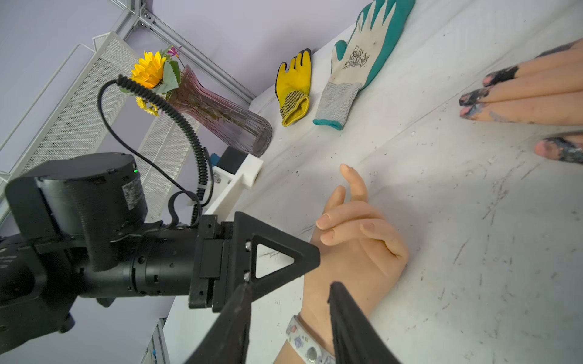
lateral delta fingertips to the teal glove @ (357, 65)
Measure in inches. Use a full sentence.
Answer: Relative to the jaws, the side-to-side position of the teal glove @ (357, 65) is 4.2 in to the right.
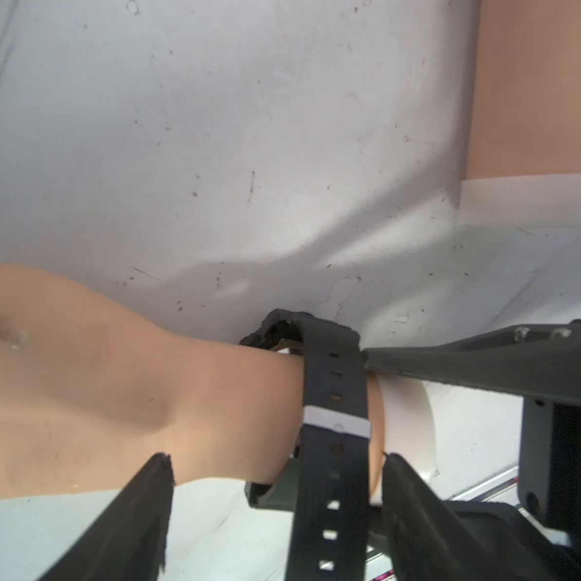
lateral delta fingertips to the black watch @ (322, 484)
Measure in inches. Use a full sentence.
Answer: Relative to the jaws, the side-to-side position of the black watch @ (322, 484) is 0.4 in to the right.
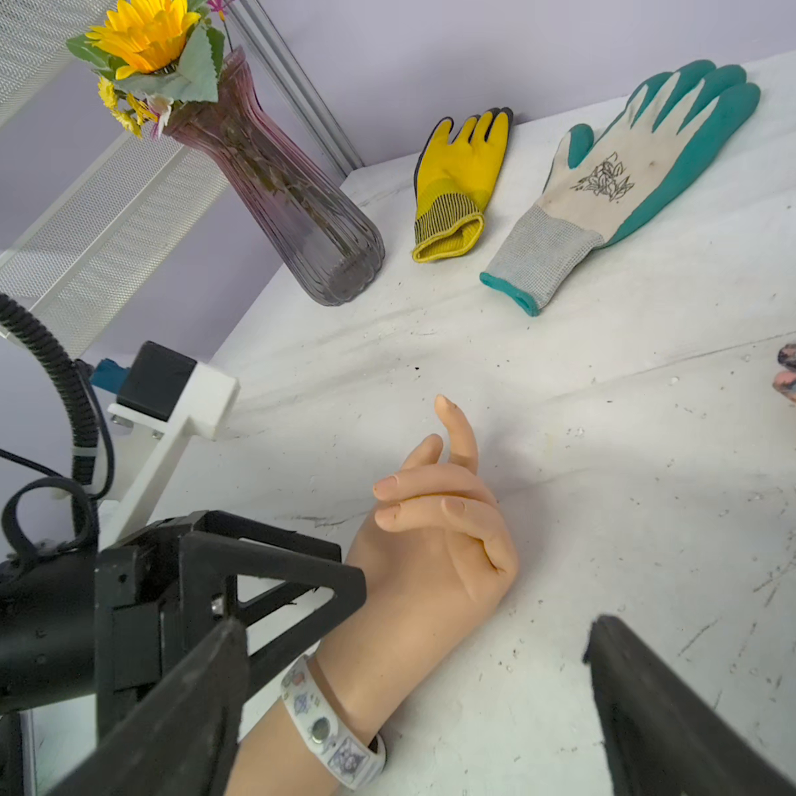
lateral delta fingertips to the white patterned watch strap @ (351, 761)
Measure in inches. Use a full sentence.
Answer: Relative to the jaws, the side-to-side position of the white patterned watch strap @ (351, 761) is 1.1 in to the left.
